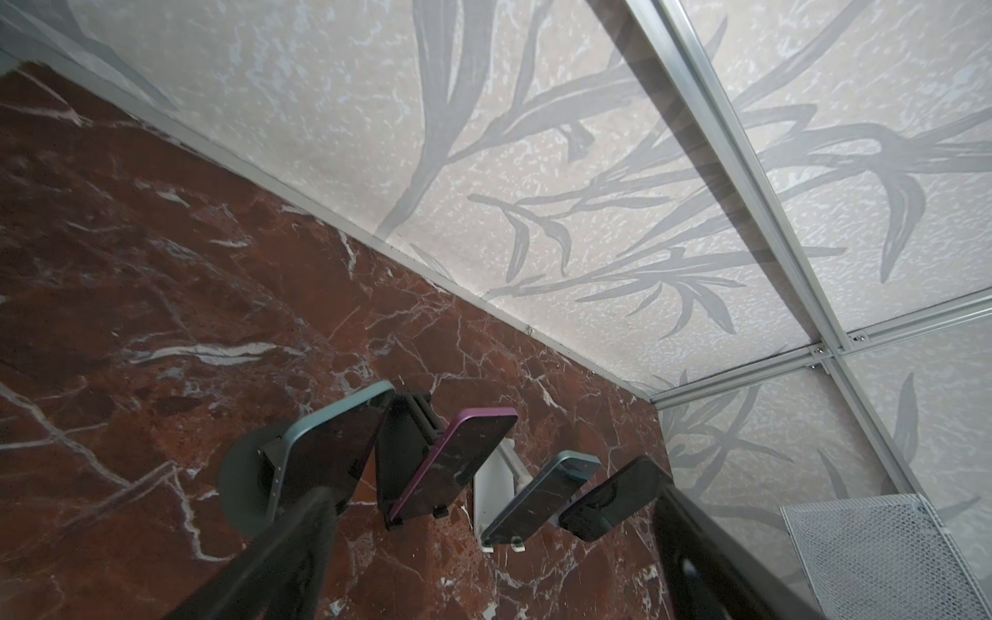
the teal-edged phone at (327,451) left or right of hand: left
the teal-edged phone at (327,451) offset from the fingertips along pointing direction (centimetres): 9.4
